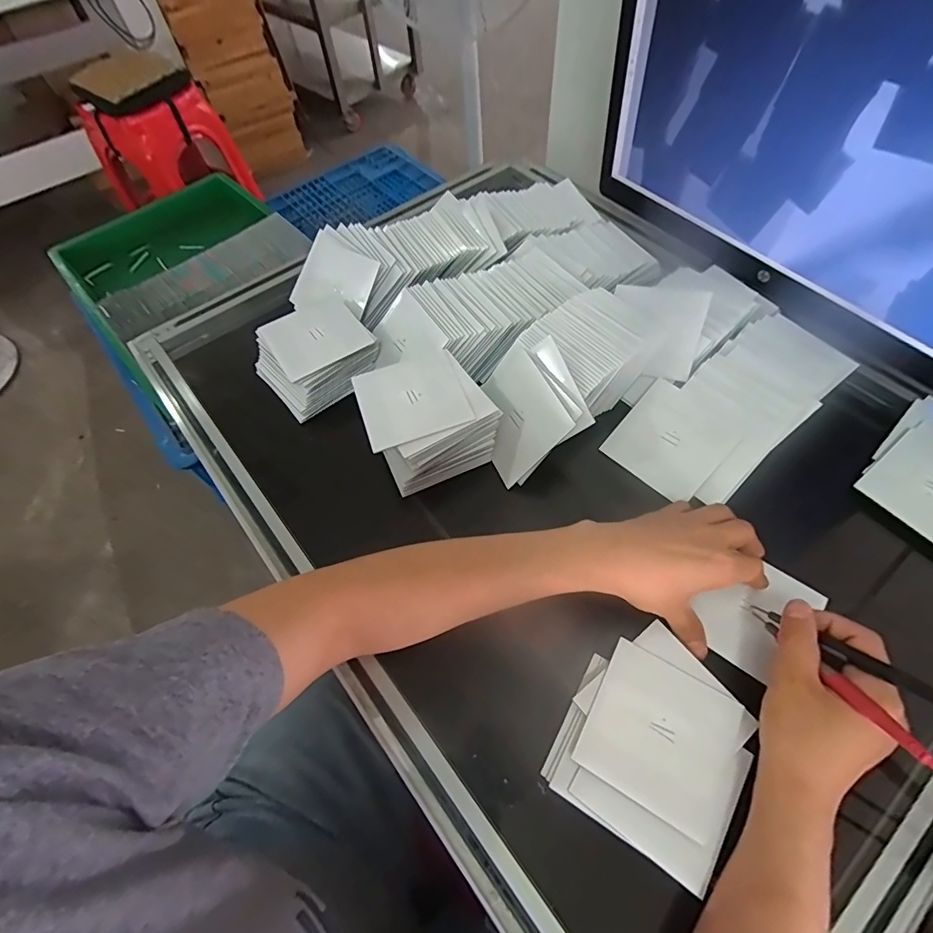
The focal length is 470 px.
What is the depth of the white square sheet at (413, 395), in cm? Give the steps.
Edge pixels: (361, 415), (461, 384)
Physical span ≈ 9.2 cm
Apparent span = √((461 - 361)² + (415 - 384)²) = 105 px
Distance = focal length × physical span / apparent span = 470 × 9.2 / 105 = 41.2 cm
